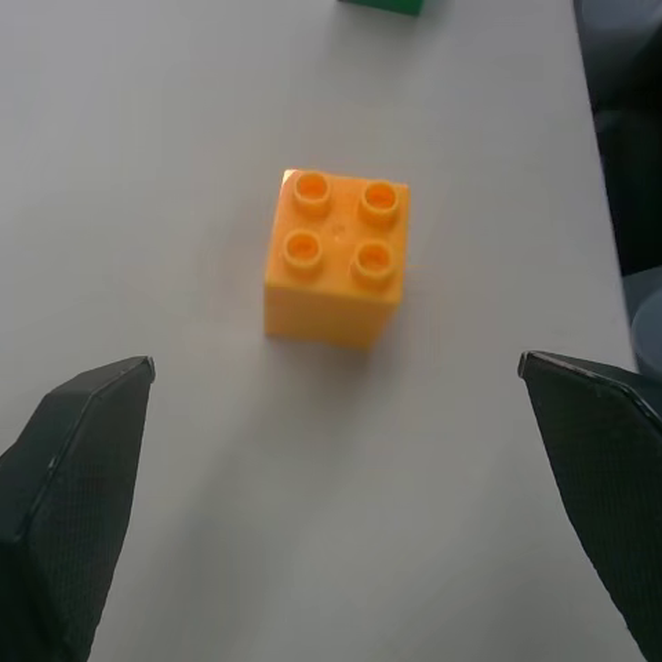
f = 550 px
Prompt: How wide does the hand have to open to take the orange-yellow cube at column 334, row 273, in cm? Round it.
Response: 3 centimetres

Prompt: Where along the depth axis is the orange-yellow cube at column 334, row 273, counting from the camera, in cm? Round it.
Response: 12 centimetres

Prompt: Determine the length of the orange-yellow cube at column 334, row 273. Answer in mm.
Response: 43 millimetres

